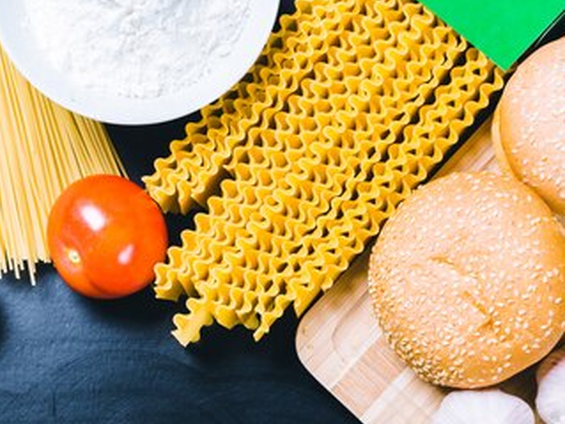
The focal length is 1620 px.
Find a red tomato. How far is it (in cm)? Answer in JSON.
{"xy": [107, 236], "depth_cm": 78.6}
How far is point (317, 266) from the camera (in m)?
0.790
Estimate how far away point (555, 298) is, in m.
0.745
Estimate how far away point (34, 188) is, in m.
0.833
